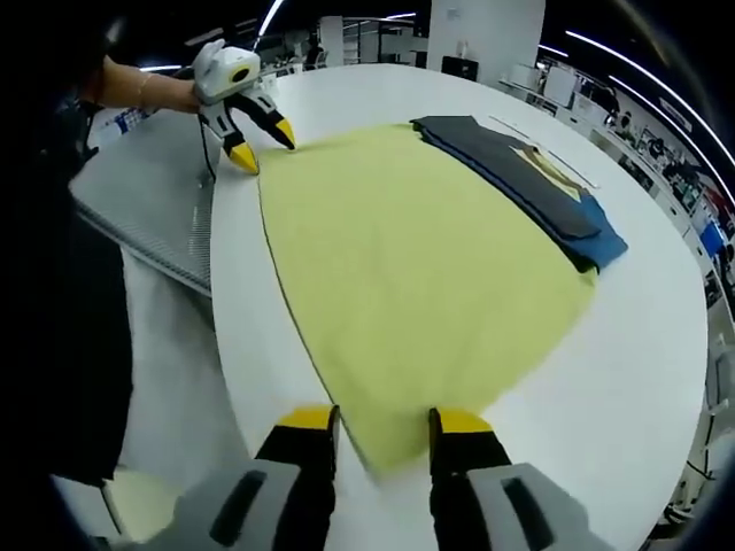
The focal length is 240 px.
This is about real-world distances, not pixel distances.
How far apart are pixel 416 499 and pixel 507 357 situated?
0.326ft

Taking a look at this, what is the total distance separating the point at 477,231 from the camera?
184 millimetres

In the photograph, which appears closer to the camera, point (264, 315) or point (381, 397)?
point (381, 397)

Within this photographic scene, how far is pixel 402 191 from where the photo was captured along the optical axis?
21.2 cm

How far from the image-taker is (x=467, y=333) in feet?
0.461

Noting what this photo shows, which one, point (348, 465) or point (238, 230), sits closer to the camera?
point (348, 465)

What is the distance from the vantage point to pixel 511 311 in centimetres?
14.7

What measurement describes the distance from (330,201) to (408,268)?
101 mm

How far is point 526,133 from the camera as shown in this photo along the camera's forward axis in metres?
0.368

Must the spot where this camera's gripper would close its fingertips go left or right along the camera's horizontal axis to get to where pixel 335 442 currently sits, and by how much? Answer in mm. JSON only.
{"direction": "left", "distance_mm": 31}

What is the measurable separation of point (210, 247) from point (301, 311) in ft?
0.421

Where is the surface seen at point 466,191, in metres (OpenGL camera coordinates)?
(0.087, 0.103, -0.214)

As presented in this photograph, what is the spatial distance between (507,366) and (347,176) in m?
0.224

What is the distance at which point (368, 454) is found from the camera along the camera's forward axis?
10.8 centimetres

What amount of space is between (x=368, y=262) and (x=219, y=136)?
25.5 centimetres

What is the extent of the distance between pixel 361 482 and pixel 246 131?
22.59 inches

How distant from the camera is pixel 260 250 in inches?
7.16

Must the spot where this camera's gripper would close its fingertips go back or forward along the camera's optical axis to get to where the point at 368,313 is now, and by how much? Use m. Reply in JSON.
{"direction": "forward", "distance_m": 0.021}

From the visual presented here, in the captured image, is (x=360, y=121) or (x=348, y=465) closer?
(x=348, y=465)

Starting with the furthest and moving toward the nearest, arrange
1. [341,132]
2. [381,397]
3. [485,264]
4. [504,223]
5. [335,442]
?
1. [341,132]
2. [504,223]
3. [485,264]
4. [381,397]
5. [335,442]

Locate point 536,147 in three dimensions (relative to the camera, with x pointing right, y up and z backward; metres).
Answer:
(0.285, 0.266, -0.309)

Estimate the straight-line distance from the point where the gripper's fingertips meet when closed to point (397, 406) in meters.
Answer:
0.009

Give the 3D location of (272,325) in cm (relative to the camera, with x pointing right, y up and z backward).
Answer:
(-7.0, -2.0, -14.7)

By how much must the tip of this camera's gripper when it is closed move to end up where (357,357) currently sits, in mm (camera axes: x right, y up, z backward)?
(-23, 20, -7)

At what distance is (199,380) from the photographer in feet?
0.504

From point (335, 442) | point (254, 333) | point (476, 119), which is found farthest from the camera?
point (476, 119)

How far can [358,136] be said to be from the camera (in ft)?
0.938
